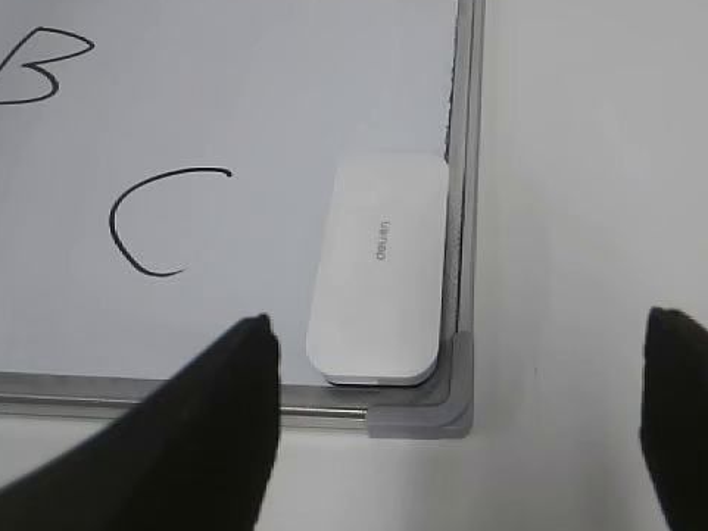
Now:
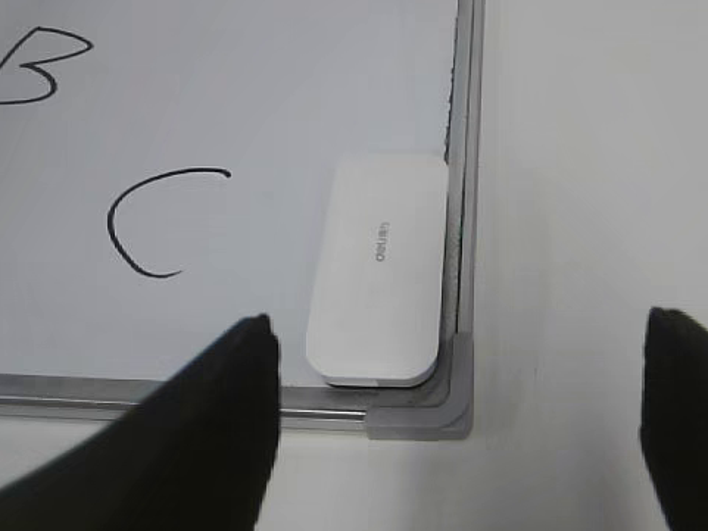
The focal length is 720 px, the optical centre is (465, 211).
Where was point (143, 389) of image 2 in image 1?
[145, 387]
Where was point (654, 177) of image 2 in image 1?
[653, 177]
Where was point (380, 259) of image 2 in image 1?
[380, 258]
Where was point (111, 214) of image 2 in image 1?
[112, 213]
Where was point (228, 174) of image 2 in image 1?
[230, 173]
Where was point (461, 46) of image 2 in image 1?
[461, 46]
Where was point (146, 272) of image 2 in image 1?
[147, 271]
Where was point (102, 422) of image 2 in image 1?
[104, 421]
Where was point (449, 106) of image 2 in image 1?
[449, 106]
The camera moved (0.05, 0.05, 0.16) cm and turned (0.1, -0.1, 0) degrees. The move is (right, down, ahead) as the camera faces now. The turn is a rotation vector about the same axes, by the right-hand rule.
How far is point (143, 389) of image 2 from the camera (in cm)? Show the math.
In image 1: (145, 387)
Lens distortion: small
With the camera's turn undone = (145, 387) rotated by (-0.1, 0.1, 0) degrees = (146, 388)
Disparity in x = 146 − 143 = 3 px, too small to triangulate
Estimated depth ≈ 33.6 cm
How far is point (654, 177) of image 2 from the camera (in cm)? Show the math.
In image 1: (653, 177)
Lens distortion: small
With the camera's turn undone = (653, 177) rotated by (-0.1, 0.1, 0) degrees = (654, 178)
Disparity in y = 178 − 177 = 1 px, too small to triangulate
Estimated depth ≈ 41.9 cm
